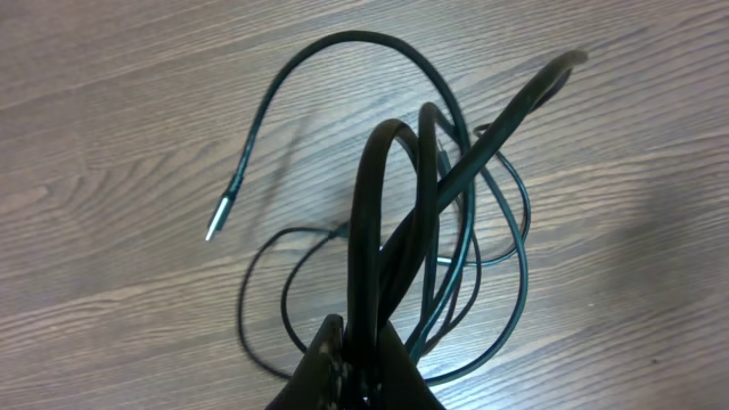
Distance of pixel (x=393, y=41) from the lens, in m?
It's 0.374 m away.
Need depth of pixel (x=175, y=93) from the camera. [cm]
The depth is 37.8 cm.
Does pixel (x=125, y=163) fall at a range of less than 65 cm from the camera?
yes
